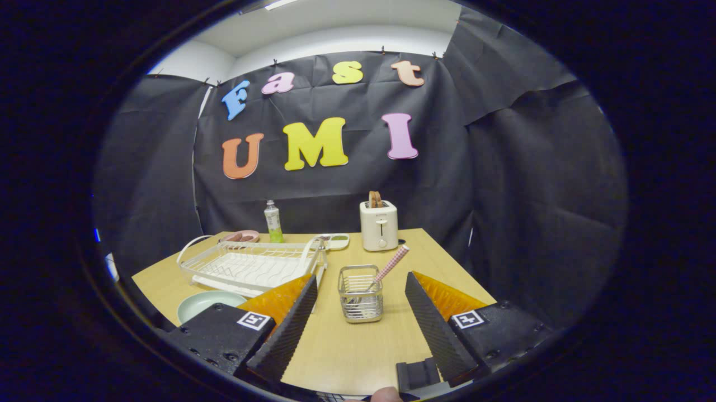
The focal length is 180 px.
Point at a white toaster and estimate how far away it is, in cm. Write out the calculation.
Location: (378, 218)
Edges: (360, 227), (397, 224)
Span in pixels = sqrt((397 - 360)^2 + (227 - 224)^2) = 37 px
True span ≈ 12.3 cm
Distance from the camera = focal length * true span / span in pixels = 180 * 12.3 / 37 = 59.8 cm
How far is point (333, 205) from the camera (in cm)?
93.5
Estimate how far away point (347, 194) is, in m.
0.928
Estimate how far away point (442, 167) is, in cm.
87.9
